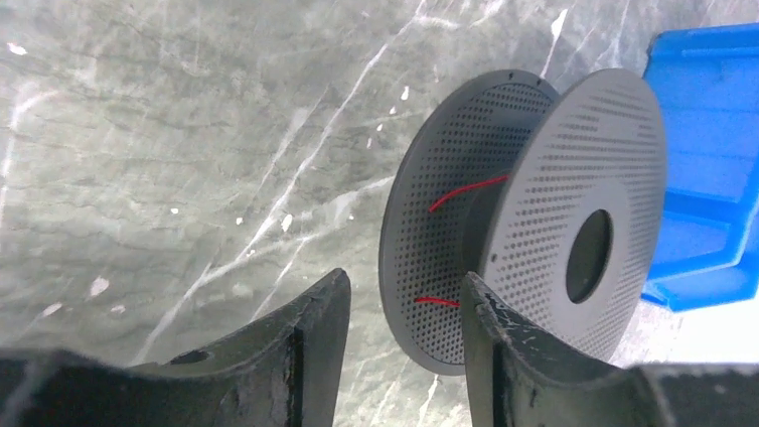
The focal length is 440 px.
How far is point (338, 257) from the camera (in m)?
0.204
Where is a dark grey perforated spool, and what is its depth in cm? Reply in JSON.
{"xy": [469, 141], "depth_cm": 24.5}
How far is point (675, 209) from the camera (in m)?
0.319
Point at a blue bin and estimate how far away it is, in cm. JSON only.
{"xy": [733, 77], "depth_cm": 32.8}
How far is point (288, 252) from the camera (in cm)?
18.5
